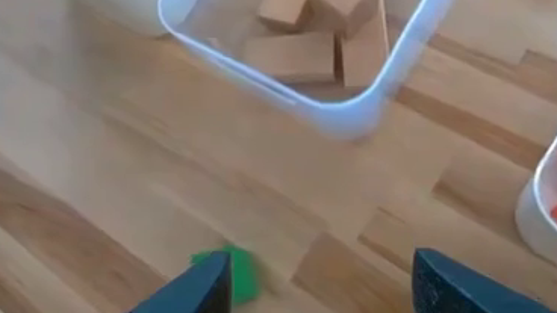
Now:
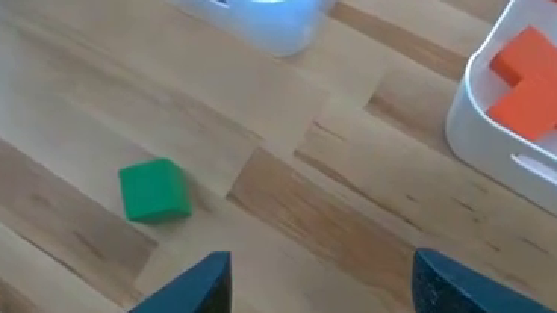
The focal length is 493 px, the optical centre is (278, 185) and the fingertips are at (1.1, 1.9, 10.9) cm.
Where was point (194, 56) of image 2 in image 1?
[262, 140]
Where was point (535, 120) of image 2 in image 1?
out of view
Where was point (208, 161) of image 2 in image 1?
[274, 243]
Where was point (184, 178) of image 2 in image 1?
[253, 263]
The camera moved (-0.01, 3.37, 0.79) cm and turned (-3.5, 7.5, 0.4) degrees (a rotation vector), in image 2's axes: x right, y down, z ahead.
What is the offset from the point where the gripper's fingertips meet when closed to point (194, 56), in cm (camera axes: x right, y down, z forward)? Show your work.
Same point in image 1: (262, 140)
Lens distortion: small
Corrected for the turn = (262, 140) rotated by (3.5, -7.5, -0.4) degrees = (196, 109)
Shift in y = 109 - 56 = 53 px
Pixels from centre = 109 - 185 = -76 px
Depth = (focal length * move down - pixels from centre * move ahead) / shift = (493 * 3.37 - (-76) * 0.79) / 53 = (1661.41 - (-60.04)) / 53 = 1721.45 / 53 = 32.5 cm
Right of the camera = (x - centre x) * depth / focal length = (194 - 278) * 32.5 / 493 = -5.5 cm
Down from the camera = (y - centre y) * depth / focal length = (56 - 185) * 32.5 / 493 = -8.5 cm
Offset = (right, down, depth) - fingertips = (-5.5, -8.5, 32.5) - (1.1, 1.9, 10.9) = (-6.6, -10.4, 21.6) cm
Is that point where the fingertips would close? no
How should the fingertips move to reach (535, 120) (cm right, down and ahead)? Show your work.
Same point in image 1: out of view, so can't triangulate
Depth by eye ≈ 26.1 cm
Right of the camera = (x - centre x) * depth / focal length = (535 - 278) * 26.1 / 493 = 13.6 cm
Down from the camera = (y - centre y) * depth / focal length = (120 - 185) * 26.1 / 493 = -3.4 cm
Offset = (right, down, depth) - fingertips = (13.6, -3.4, 26.1) - (1.1, 1.9, 10.9) = (12.5, -5.3, 15.2) cm
Is that point where the fingertips would close? no
